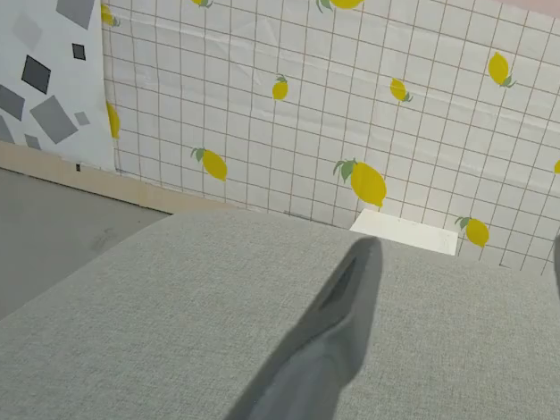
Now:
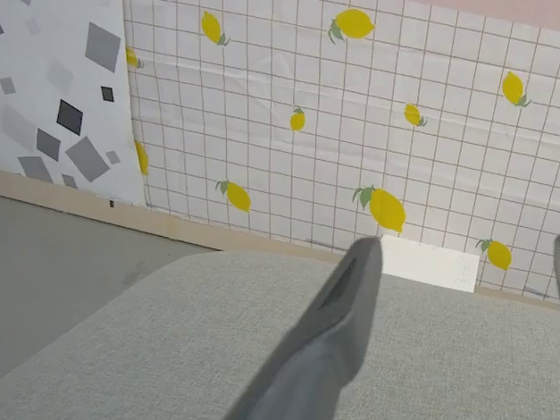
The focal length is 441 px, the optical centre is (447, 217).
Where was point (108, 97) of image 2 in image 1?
[79, 55]
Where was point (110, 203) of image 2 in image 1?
[76, 166]
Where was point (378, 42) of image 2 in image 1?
[367, 14]
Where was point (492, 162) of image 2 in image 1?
[475, 140]
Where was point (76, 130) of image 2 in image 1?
[42, 88]
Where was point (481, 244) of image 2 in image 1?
[460, 221]
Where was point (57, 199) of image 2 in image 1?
[18, 161]
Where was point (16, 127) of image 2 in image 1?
out of view
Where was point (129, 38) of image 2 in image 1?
out of view
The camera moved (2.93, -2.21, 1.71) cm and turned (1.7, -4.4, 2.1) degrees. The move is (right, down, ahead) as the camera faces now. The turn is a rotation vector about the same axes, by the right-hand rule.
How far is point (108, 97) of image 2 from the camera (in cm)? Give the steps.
Same point in image 1: (79, 55)
Lens distortion: too large to triangulate
Estimated depth ≈ 91.6 cm
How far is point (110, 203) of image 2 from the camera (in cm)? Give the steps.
Same point in image 1: (76, 166)
Lens distortion: too large to triangulate
Estimated depth ≈ 102.6 cm
